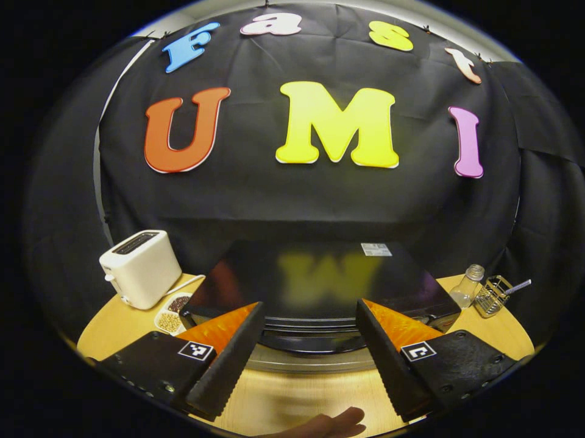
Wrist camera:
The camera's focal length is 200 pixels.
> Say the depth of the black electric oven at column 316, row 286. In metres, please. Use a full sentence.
The black electric oven at column 316, row 286 lies at roughly 0.214 metres from the camera.
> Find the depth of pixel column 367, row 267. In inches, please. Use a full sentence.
The camera is separated from pixel column 367, row 267 by 9.7 inches.
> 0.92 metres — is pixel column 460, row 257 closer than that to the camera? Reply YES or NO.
YES
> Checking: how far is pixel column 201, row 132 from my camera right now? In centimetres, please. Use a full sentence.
The camera is separated from pixel column 201, row 132 by 45.1 centimetres.
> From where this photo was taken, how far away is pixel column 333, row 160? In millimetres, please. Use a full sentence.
From the viewpoint of this photo, pixel column 333, row 160 is 475 millimetres away.
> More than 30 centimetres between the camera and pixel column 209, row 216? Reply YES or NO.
YES
